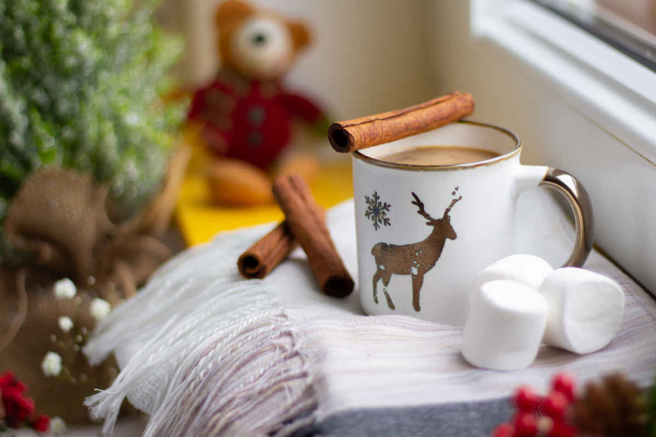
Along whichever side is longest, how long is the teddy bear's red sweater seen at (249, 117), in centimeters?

11.3 cm

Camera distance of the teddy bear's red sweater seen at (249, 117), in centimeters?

73.1 cm

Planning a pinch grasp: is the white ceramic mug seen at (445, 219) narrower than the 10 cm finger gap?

yes

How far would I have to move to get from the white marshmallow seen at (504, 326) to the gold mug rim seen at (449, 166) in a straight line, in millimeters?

77 mm

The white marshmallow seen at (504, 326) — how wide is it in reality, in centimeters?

3.9 cm

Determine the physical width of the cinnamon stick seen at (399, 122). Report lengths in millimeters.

13 mm

